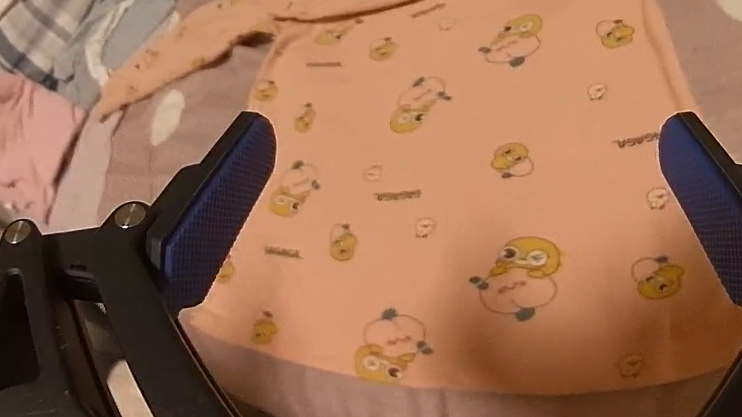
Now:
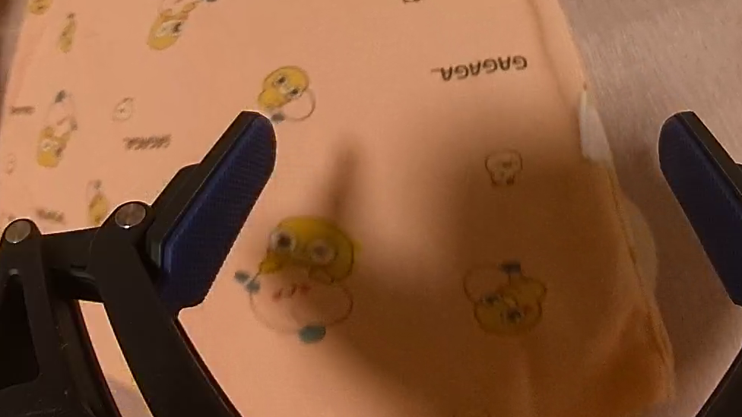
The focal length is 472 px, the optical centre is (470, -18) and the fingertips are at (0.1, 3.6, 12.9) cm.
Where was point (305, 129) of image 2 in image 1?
[527, 181]
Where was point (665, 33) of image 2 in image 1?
out of view
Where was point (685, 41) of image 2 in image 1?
out of view
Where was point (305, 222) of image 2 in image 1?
[526, 240]
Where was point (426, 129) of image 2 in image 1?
[608, 178]
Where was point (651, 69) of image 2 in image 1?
out of view
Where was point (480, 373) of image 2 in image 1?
[638, 328]
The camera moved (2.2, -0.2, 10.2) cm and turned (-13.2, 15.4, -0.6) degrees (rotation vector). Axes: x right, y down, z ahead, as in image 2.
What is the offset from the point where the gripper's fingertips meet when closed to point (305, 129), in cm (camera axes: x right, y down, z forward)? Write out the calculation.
In image 1: (527, 181)
Lens distortion: too large to triangulate
Depth ≈ 15.8 cm
Right of the camera ≈ -6.0 cm
Down from the camera ≈ 5.3 cm
From the fingertips = (right, down, depth) - fingertips = (-6.0, 5.3, 15.8) - (0.1, 3.6, 12.9) = (-6.1, 1.7, 2.9) cm
Would closing now pinch that exact spot? no
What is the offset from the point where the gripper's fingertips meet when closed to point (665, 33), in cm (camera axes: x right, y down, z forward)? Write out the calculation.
In image 1: out of view, so can't triangulate
Depth ≈ 16.1 cm
Right of the camera ≈ 7.1 cm
Down from the camera ≈ 1.9 cm
From the fingertips = (right, down, depth) - fingertips = (7.1, 1.9, 16.1) - (0.1, 3.6, 12.9) = (7.0, -1.7, 3.2) cm
Would closing now pinch that exact spot? no
